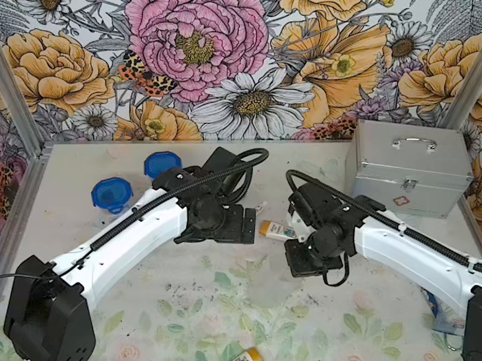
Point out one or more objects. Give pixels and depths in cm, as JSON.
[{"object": "silver metal case", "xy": [426, 170], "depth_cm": 98.4}]
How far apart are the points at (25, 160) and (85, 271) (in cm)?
88.2
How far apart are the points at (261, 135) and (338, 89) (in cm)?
25.6
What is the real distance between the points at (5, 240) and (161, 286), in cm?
44.5
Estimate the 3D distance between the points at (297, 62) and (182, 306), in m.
0.65
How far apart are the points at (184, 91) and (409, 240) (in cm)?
75.2
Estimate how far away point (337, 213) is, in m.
0.64
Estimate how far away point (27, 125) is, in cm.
120.2
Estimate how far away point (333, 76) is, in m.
1.10
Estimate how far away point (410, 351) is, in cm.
86.2
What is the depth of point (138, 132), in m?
1.25
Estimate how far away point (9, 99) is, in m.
1.11
